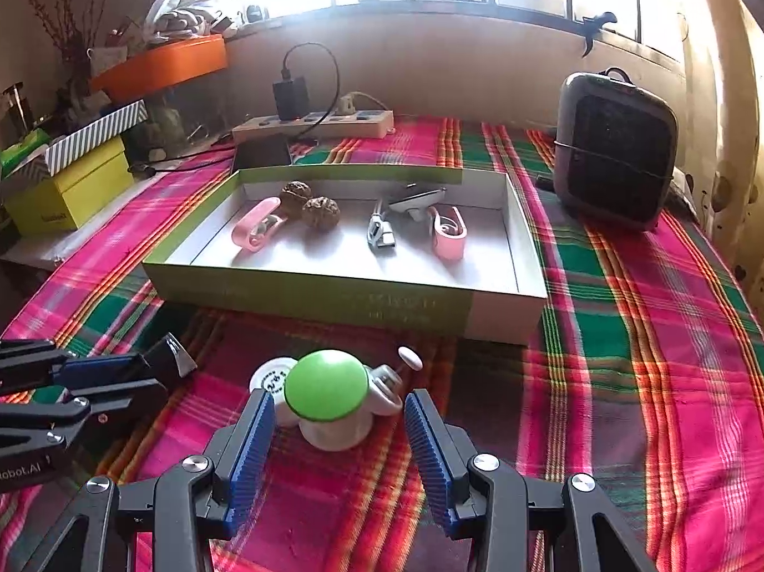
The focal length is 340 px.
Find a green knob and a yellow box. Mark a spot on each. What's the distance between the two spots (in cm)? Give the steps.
Green knob: at (327, 384), depth ≈ 13.0 cm
Yellow box: at (71, 196), depth ≈ 36.0 cm
Offset in the image plane ≈ 42.3 cm
Depth offset = 36.0 - 13.0 = 23.0 cm
Total distance = √(offset in the image plane² + depth offset²) = √(42.3² + 23.0²) = 48.1 cm
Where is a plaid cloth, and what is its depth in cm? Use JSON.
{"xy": [611, 359], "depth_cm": 14.4}
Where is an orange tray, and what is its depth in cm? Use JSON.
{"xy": [164, 66], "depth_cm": 40.2}
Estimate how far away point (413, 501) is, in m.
0.119
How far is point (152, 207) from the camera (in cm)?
36.3
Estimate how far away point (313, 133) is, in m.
0.447
